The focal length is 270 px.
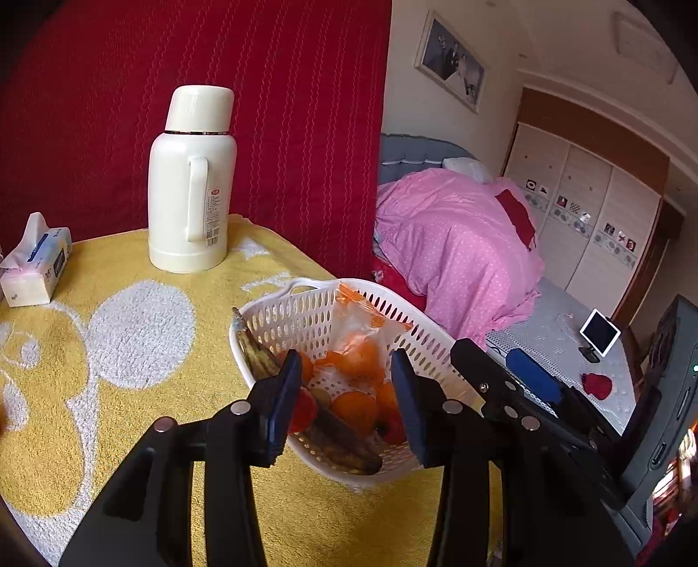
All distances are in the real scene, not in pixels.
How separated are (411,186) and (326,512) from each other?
1.508m

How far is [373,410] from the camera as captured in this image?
18.7 centimetres

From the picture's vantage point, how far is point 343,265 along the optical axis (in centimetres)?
117.1

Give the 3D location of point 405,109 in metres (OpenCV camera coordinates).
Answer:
(0.407, -1.222, 1.514)

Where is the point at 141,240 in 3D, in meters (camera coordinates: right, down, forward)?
(-0.325, -0.074, 0.329)

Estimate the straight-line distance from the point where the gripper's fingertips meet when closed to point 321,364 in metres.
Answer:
0.111

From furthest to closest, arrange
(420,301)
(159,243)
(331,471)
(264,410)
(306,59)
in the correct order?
(420,301)
(306,59)
(159,243)
(331,471)
(264,410)

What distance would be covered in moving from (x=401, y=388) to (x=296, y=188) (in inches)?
36.89

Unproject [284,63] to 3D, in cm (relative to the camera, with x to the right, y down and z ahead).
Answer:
(-22.3, -80.7, 69.6)

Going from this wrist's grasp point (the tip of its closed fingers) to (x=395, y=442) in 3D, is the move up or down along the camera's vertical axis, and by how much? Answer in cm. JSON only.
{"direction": "down", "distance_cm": 7.8}

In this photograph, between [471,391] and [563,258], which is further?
[563,258]

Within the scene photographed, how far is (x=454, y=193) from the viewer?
49.42 inches

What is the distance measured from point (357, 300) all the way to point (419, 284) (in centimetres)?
94.7

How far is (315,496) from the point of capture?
0.144m

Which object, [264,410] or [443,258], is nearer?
[264,410]

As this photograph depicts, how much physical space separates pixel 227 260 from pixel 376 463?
1.115 ft

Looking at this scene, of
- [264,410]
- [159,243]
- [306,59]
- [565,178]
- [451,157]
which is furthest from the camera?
[565,178]

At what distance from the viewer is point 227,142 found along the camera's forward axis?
27.6cm

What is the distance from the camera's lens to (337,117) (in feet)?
3.017

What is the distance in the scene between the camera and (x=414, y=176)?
144.8cm

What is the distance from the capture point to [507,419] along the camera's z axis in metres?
0.071

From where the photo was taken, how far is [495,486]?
0.157 meters

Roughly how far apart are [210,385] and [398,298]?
0.627 ft

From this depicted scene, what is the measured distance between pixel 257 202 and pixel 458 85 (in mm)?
2138

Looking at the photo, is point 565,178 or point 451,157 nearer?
point 451,157

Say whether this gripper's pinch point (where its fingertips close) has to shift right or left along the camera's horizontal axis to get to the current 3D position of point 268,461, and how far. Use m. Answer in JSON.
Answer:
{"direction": "left", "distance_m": 0.021}

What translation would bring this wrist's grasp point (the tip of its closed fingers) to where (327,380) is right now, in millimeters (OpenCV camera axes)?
(-17, 51, 108)
